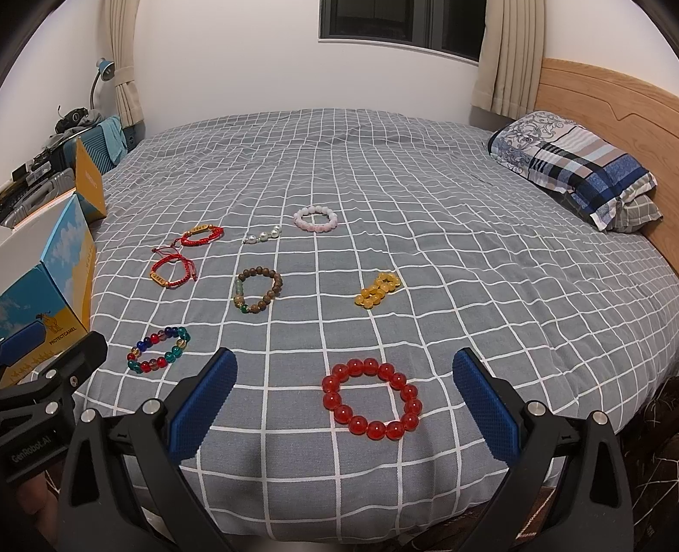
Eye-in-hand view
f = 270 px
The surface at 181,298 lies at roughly 0.269m from the camera.
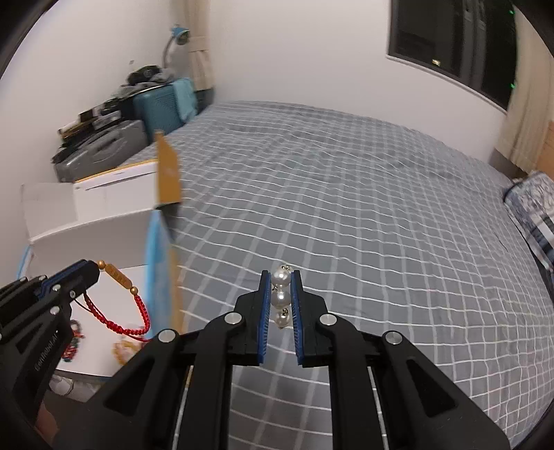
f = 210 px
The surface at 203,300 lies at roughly 0.296m from the camera.
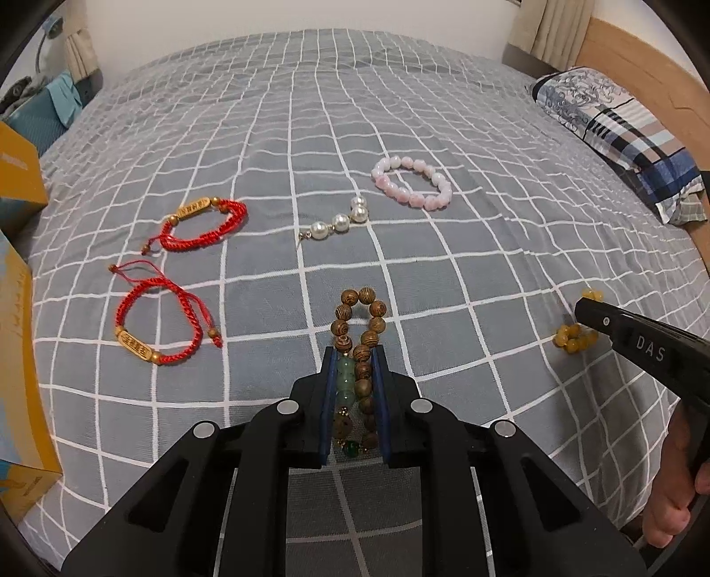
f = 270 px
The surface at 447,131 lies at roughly 0.320m from the camera.
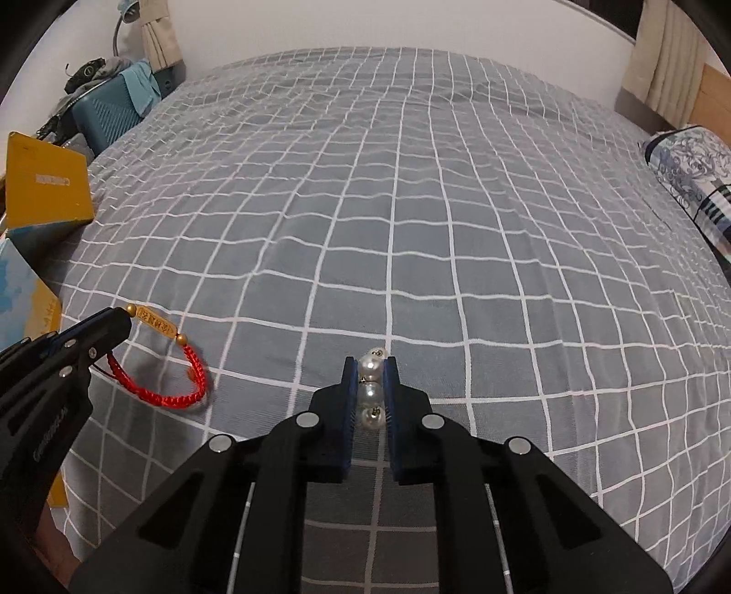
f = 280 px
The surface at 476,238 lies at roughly 0.219m from the camera.
